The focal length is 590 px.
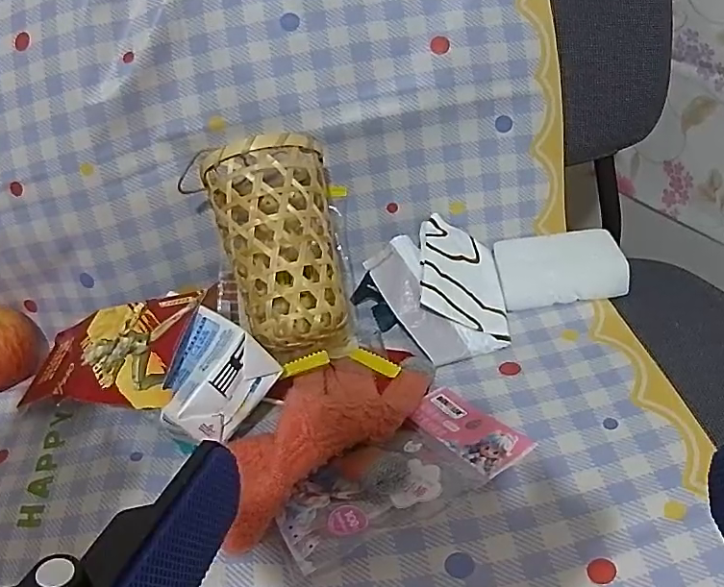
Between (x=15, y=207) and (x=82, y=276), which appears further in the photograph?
(x=82, y=276)

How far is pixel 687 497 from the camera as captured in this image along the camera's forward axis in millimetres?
280

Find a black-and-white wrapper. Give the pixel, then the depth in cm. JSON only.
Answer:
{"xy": [451, 281], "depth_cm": 44.1}

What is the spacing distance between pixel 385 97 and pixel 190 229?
189mm

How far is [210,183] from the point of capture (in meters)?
0.400

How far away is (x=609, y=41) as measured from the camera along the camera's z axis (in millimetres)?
427

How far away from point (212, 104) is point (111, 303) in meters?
0.188

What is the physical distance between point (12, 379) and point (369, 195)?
1.173 ft

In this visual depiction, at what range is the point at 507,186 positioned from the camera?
0.489 m

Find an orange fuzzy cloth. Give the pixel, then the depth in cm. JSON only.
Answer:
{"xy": [321, 444], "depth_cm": 30.3}

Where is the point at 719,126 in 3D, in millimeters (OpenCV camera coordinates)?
(359, -174, 508)

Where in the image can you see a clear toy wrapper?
(369, 492)

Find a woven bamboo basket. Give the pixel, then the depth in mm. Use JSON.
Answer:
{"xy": [283, 252], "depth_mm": 381}

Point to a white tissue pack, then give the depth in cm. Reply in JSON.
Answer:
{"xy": [561, 271], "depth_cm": 44.6}

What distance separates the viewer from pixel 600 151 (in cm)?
47.2

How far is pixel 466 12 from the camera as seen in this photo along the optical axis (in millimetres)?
421

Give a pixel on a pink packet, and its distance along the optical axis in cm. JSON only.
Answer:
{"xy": [475, 429], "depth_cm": 33.5}

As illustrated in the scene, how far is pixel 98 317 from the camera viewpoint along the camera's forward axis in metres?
0.421

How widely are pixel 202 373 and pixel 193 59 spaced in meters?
0.242

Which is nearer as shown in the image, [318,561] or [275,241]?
[318,561]

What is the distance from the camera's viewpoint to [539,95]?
0.447 m

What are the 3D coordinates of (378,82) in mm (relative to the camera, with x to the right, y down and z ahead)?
(9, -163, 439)

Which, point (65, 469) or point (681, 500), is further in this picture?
point (65, 469)
